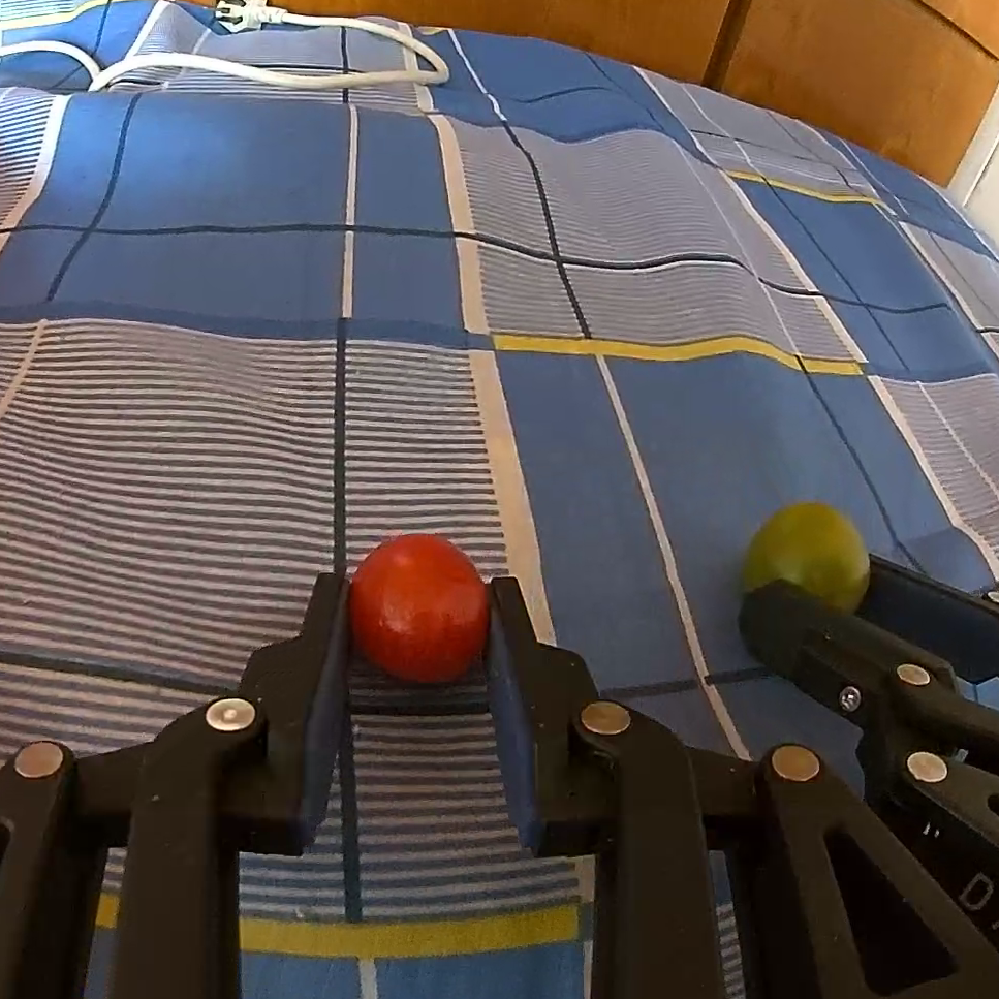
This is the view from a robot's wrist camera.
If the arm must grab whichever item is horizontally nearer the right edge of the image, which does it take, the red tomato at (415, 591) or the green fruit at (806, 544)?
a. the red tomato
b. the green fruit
b. the green fruit
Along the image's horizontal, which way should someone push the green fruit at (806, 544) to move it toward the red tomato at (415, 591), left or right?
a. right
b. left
b. left
